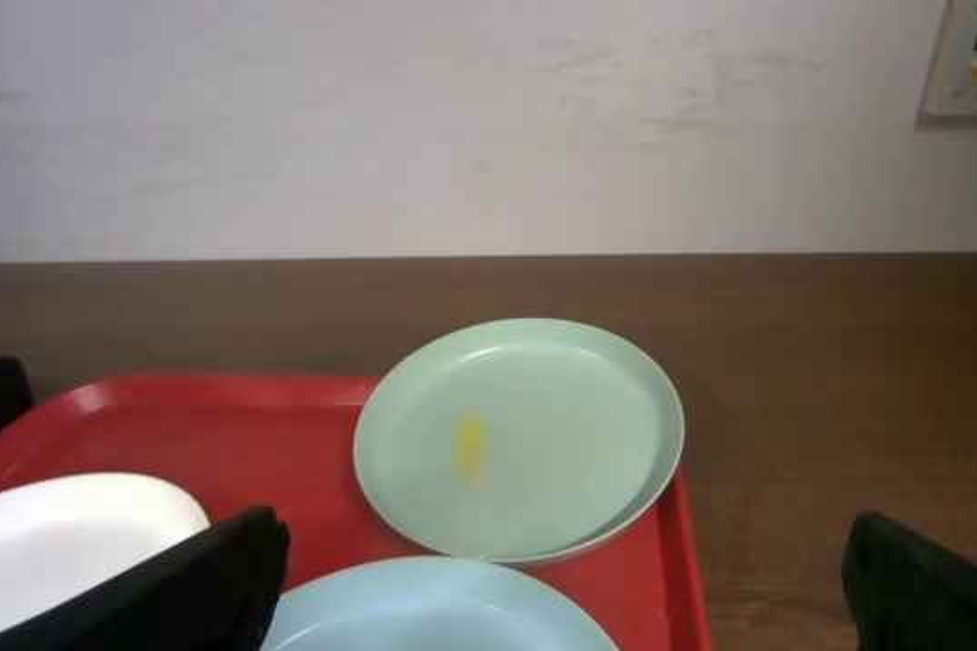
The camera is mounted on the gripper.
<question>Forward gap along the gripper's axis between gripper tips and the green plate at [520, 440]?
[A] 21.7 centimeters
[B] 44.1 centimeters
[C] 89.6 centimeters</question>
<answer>A</answer>
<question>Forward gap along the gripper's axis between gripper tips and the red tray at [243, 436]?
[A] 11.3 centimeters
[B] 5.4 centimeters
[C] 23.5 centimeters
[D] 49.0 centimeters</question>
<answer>C</answer>
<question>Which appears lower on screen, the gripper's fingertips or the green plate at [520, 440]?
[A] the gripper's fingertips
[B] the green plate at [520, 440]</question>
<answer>A</answer>
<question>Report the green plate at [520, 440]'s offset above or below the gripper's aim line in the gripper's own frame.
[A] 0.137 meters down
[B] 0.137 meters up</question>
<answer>A</answer>
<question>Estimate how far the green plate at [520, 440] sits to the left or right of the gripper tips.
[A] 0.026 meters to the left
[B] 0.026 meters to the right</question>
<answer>A</answer>
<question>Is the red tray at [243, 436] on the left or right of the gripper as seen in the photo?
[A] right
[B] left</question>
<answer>B</answer>
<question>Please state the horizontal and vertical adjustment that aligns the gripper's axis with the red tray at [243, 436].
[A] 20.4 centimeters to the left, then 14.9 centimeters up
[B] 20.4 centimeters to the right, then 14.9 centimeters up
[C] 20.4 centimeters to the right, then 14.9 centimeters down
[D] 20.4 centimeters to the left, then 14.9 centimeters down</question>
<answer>D</answer>
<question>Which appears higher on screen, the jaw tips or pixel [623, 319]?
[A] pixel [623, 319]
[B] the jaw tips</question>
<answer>A</answer>
